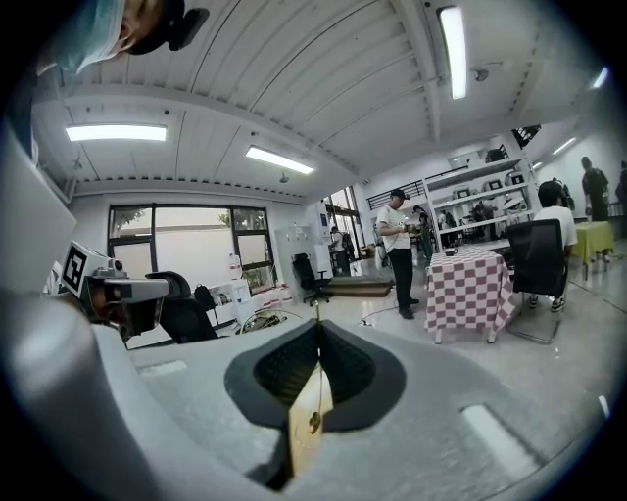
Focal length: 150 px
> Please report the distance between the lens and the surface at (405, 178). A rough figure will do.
615 cm
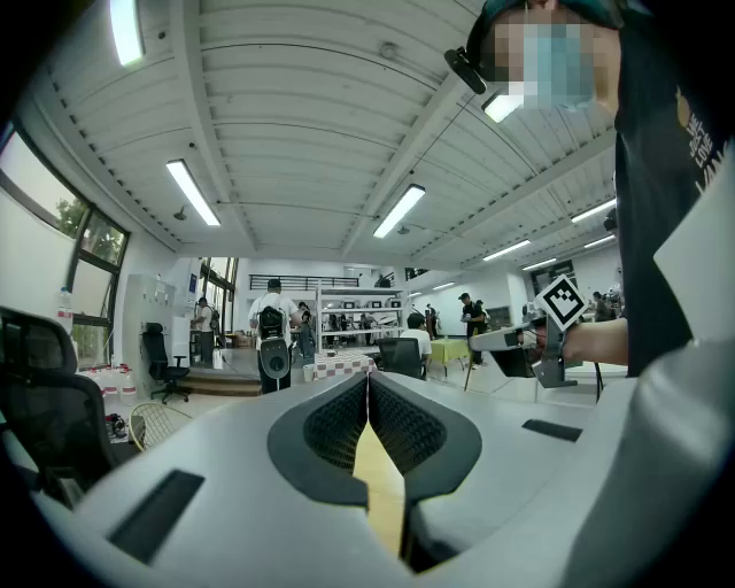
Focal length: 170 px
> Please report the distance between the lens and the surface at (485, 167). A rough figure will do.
175 cm
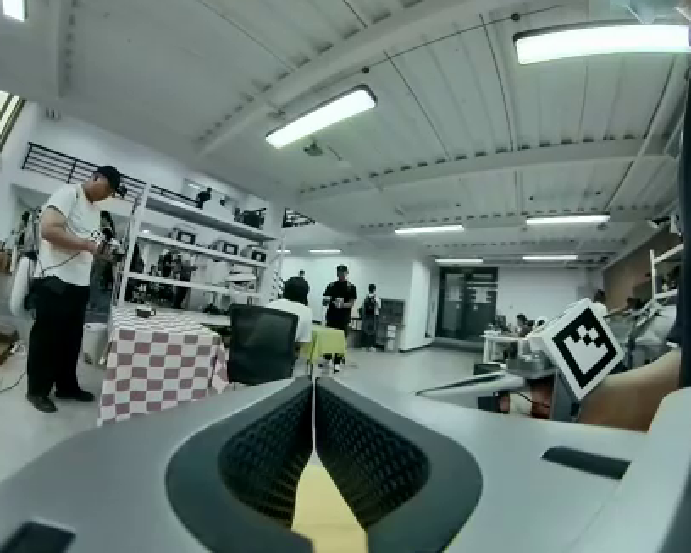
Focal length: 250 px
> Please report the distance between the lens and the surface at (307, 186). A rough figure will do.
432 cm
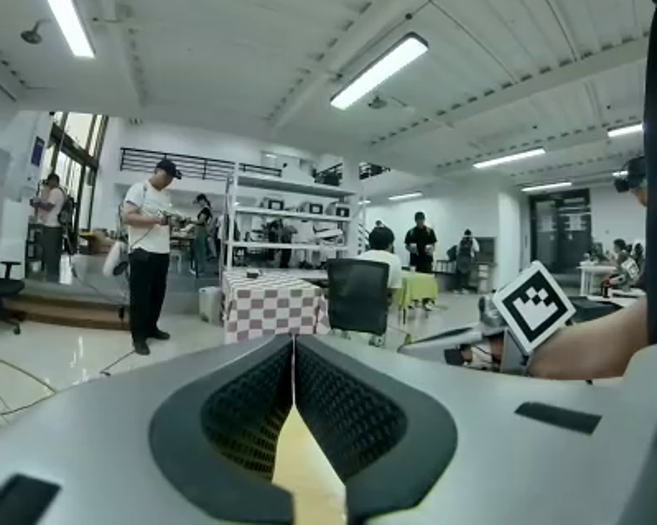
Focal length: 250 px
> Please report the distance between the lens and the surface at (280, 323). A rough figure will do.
167 cm
